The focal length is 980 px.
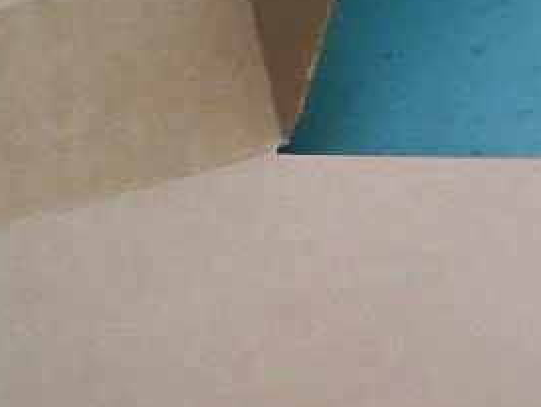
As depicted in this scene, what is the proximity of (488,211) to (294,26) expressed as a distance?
0.094m

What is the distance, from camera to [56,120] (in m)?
0.378

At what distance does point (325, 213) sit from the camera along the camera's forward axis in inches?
13.94

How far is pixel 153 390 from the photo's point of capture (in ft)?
1.127

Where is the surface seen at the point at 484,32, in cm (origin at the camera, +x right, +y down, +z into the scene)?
(8.0, -6.4, 36.6)

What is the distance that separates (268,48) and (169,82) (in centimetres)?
4.0

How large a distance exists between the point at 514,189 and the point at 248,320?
0.347 ft

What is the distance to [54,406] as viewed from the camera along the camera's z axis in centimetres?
34.7

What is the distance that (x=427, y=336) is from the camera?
336 millimetres

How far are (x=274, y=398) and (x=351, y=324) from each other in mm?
37

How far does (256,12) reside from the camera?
0.375 m

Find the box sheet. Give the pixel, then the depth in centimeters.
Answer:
(189, 382), 34.3 centimeters

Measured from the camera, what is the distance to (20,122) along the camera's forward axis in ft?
1.245

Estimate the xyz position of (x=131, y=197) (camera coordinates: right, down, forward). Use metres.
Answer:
(-0.051, -0.002, 0.365)

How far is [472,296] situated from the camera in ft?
1.109
